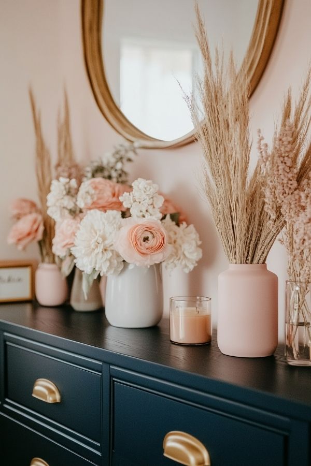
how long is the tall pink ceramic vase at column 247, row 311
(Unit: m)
Roughly 0.19 m.
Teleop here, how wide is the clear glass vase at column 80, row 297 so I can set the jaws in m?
Roughly 0.09 m.
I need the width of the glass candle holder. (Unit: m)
Roughly 0.09 m.
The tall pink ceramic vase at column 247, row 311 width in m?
Roughly 0.12 m.
